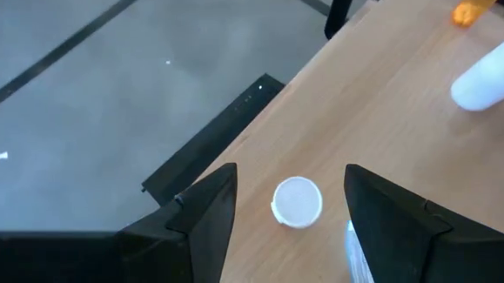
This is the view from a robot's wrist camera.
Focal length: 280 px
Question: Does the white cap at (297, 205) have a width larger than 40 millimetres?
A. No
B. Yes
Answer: A.

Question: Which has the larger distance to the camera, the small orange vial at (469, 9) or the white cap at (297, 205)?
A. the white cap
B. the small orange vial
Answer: B.

